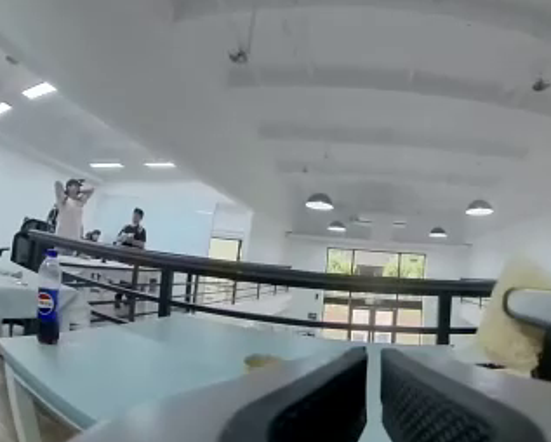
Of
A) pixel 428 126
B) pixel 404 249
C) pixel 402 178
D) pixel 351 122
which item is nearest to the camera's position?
pixel 428 126

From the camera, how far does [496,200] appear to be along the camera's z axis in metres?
4.852

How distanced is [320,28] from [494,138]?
3.562 m

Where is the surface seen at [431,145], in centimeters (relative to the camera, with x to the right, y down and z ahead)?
(280.6, -145.9, 418.6)

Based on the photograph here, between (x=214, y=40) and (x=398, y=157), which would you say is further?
(x=398, y=157)

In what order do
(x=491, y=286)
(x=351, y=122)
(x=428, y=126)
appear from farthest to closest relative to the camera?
(x=351, y=122), (x=428, y=126), (x=491, y=286)

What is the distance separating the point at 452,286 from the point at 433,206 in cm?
595.5

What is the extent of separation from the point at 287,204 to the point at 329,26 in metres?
5.122

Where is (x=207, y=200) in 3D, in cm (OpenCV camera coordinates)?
(-160.8, -46.7, 657.0)

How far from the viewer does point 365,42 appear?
2.763 m

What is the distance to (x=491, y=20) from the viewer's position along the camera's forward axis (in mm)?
1631

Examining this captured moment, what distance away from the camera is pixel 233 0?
2484mm

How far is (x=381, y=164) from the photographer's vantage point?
5414 mm

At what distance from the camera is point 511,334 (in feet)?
0.456

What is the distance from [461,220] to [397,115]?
3.896 metres

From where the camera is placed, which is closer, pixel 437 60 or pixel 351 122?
pixel 437 60

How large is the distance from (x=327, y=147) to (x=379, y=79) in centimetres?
206.5

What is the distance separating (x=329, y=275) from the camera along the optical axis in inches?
44.35

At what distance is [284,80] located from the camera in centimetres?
376.6

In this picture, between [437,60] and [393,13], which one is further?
[437,60]

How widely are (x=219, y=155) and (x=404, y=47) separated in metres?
3.275

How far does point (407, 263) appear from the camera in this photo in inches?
253.90

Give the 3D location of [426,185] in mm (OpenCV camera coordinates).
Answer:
(3530, -886, 5535)
